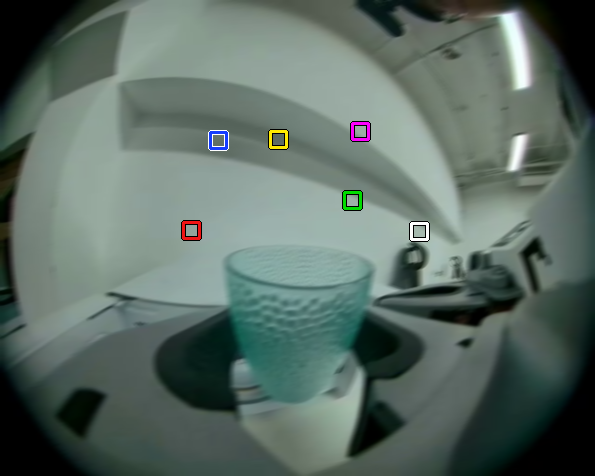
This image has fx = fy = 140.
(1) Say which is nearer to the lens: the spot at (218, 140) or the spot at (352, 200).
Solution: The spot at (218, 140)
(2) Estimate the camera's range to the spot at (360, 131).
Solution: 41.2 centimeters
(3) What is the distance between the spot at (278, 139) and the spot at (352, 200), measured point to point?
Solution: 41.3 centimeters
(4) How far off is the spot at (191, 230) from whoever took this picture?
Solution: 34.4 centimeters
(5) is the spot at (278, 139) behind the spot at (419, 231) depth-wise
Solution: No
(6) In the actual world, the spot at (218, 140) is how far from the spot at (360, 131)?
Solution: 49.0 centimeters
